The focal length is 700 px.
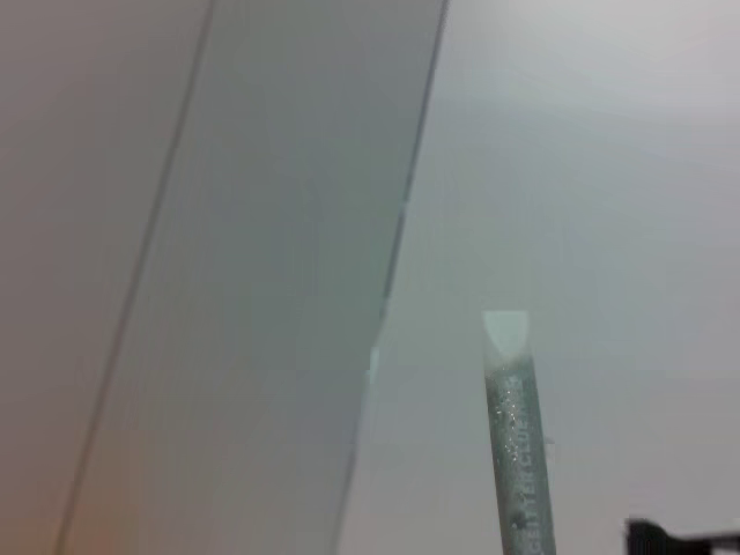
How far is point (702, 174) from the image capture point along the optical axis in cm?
77.6

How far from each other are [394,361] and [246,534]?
27.4 cm

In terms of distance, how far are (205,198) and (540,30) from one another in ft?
1.78

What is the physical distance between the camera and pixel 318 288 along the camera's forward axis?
2.373 ft

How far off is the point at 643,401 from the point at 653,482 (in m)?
0.08

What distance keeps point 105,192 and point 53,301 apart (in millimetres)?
80

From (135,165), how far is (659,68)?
624 millimetres

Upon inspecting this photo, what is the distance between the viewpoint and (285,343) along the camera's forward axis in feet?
2.21

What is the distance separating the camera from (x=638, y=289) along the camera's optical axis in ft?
2.51

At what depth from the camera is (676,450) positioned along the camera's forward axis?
711 mm

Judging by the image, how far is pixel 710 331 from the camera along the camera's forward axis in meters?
0.73

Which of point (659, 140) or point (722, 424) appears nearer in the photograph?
point (722, 424)

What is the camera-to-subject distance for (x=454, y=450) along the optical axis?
78.5 cm

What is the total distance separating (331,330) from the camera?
0.75 m

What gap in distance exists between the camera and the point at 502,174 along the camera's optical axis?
85.7 cm

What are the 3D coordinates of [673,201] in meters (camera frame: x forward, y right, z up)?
(0.778, 0.341, 0.087)

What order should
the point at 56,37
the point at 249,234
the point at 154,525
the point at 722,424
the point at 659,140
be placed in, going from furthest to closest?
1. the point at 659,140
2. the point at 722,424
3. the point at 249,234
4. the point at 154,525
5. the point at 56,37

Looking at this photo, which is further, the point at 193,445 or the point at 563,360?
the point at 563,360

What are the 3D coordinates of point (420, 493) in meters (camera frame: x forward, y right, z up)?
(0.785, 0.064, -0.236)

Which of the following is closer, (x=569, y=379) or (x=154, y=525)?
(x=154, y=525)

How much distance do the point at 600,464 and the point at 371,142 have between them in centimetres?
42.5

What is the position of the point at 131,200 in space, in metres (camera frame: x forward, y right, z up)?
(0.493, -0.161, 0.056)

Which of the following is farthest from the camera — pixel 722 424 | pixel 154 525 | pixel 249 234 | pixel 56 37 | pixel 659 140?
pixel 659 140
